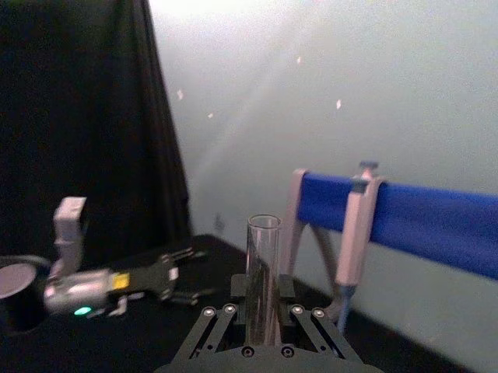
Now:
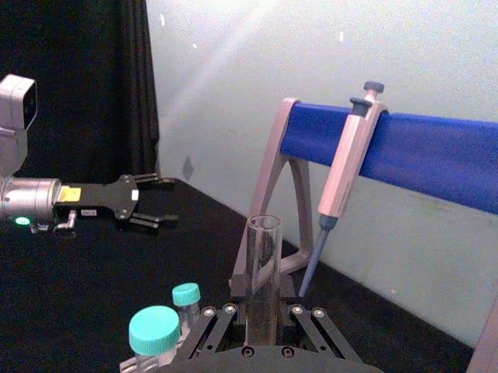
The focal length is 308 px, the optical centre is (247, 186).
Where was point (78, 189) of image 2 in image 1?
[127, 276]
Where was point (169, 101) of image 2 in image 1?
[194, 165]
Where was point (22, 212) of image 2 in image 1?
[81, 303]
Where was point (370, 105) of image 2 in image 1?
[367, 182]
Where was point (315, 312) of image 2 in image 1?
on the gripper
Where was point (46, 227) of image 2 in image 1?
[101, 312]
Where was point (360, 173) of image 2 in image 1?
[371, 240]
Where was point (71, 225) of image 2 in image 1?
[122, 311]
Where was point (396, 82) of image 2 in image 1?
[395, 143]
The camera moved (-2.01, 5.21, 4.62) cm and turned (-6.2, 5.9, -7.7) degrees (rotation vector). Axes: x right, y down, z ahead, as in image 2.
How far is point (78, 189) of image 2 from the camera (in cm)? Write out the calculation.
Same point in image 1: (127, 276)
Lens distortion: small
Without the rotation = (127, 276) rotated by (6.2, -5.9, 7.7) degrees = (83, 225)
Shift in y = 225 − 189 = 36 px
Pixels from centre = 225 − 186 = 39 px
Depth = (focal length × move down − pixels from centre × move ahead) ÷ shift = (308 × 5.21 − 39 × 4.62) ÷ 36 = (1604.68 − 180.18) ÷ 36 = 1424.5 ÷ 36 = 39.6 cm
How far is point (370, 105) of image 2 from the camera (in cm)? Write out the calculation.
Same point in image 1: (367, 182)
Lens distortion: small
Without the rotation = (367, 182) rotated by (6.2, -5.9, 7.7) degrees = (334, 163)
Shift in y = 163 − 105 = 58 px
Pixels from centre = 163 − 186 = -23 px
Depth = (focal length × move down − pixels from centre × move ahead) ÷ shift = (308 × 5.21 − (-23) × 4.62) ÷ 58 = (1604.68 − (-106.26)) ÷ 58 = 1710.94 ÷ 58 = 29.5 cm
